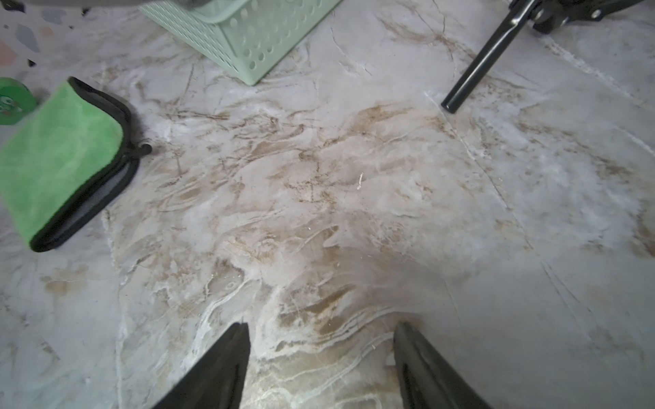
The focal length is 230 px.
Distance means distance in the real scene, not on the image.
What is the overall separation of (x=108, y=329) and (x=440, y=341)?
0.935 ft

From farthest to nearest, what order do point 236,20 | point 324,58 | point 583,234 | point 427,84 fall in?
point 324,58 > point 427,84 > point 236,20 > point 583,234

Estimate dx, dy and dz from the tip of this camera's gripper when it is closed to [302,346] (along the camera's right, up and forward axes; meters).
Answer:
(-0.016, -0.054, 0.083)

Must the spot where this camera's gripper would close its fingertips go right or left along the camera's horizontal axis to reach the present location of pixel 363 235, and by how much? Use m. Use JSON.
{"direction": "right", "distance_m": 0.036}

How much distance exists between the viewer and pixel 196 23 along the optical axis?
25.0 centimetres

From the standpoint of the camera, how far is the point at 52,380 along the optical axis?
0.202 m

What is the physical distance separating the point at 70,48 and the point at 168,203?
41.1 centimetres

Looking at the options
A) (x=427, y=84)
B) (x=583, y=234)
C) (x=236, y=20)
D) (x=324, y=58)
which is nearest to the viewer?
(x=583, y=234)

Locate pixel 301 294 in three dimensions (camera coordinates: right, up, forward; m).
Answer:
(-0.018, -0.072, 0.192)

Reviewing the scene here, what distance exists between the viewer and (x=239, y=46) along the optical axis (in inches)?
9.55

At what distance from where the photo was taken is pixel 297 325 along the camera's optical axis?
0.603 ft

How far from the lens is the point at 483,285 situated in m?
0.172

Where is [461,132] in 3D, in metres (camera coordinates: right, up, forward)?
(0.133, 0.063, 0.219)

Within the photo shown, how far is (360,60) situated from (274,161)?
156 millimetres

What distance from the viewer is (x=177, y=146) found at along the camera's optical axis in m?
0.278

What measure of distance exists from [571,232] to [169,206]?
36.3 centimetres

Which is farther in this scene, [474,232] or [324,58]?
[324,58]

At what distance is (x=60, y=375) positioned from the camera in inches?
7.98

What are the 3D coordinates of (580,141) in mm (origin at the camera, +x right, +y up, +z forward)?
(222, 49, 197)

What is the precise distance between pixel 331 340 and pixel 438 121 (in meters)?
0.211

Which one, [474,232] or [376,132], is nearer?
[474,232]

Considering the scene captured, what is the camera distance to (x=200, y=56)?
1.092 feet

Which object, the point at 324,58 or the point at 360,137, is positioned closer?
the point at 360,137

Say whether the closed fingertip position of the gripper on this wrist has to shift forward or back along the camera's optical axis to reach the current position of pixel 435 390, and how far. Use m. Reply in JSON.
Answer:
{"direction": "back", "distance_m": 0.028}

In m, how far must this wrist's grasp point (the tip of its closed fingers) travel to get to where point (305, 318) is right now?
0.097

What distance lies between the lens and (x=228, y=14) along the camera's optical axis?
0.693 feet

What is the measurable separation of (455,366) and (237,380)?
0.486 ft
